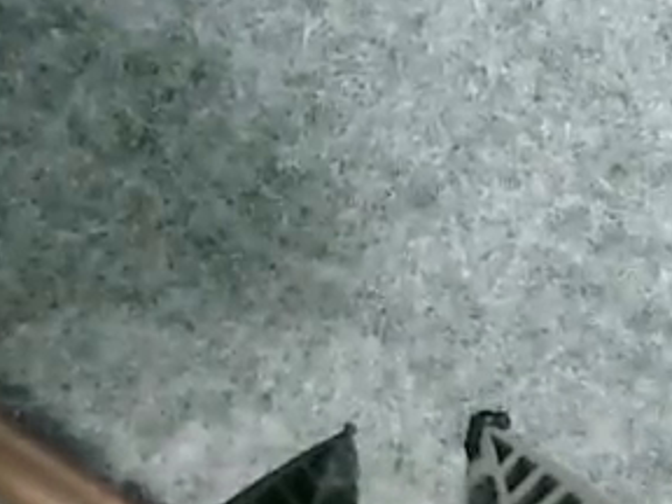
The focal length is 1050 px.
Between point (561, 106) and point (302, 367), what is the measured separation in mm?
60

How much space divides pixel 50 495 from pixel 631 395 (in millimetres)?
90

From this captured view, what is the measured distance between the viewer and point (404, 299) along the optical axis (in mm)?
160

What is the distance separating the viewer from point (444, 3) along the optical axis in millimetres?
168

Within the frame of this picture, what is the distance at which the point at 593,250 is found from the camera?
0.554 ft

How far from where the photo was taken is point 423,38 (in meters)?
0.166

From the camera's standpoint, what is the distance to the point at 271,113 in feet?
0.520

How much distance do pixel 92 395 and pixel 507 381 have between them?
6.2 cm

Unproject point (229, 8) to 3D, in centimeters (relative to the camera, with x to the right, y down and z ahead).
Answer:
(-1.5, -3.6, 15.9)

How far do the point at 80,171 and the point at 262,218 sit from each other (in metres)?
0.026

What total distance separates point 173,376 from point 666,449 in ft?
0.261

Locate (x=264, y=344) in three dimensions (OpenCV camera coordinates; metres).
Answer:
(-0.010, 0.013, 0.154)

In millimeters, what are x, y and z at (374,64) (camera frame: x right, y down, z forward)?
(6, -29, 163)

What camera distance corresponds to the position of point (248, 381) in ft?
0.501

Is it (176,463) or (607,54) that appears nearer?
(176,463)

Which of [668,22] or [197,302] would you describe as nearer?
[197,302]

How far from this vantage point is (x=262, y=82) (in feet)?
0.520

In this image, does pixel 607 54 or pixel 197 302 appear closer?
pixel 197 302

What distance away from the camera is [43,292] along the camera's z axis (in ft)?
0.485

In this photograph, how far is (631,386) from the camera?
0.167 meters
